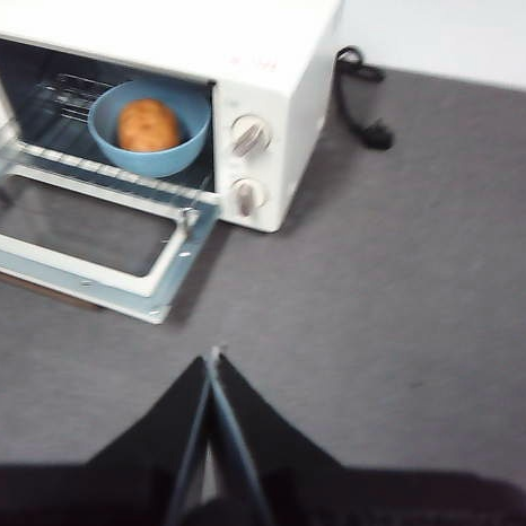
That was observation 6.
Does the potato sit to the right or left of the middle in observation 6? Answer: left
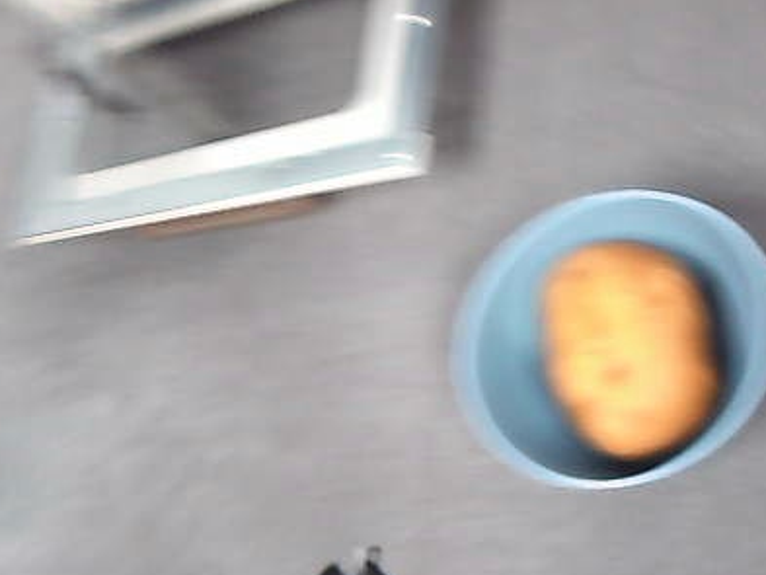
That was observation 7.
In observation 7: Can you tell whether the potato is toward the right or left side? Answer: right
